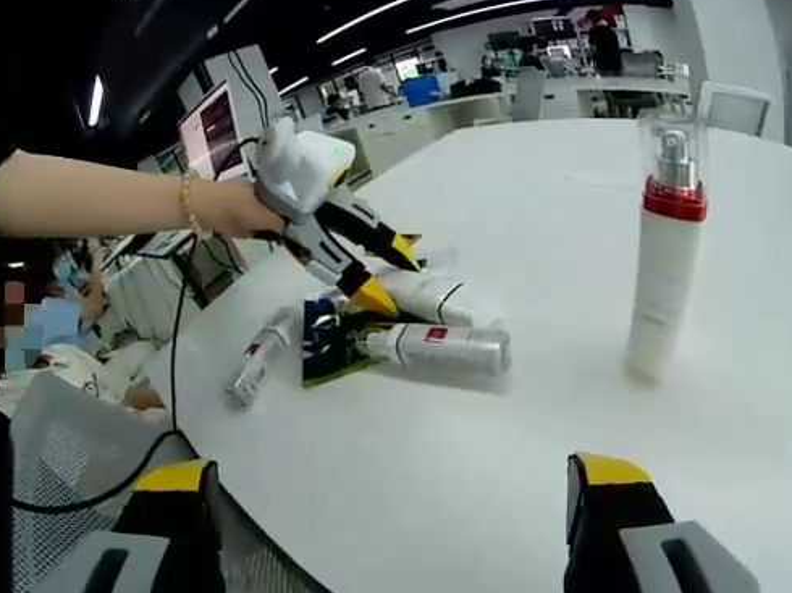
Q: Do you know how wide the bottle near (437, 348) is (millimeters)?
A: It measures about 33 mm.
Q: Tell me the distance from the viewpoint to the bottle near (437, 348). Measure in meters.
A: 0.248 m or so.
